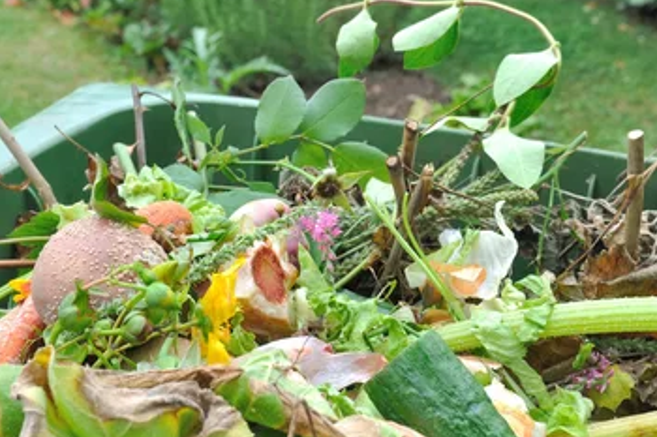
How far does the camera sit from the green stem seen at [445, 4]?
40.5 in.
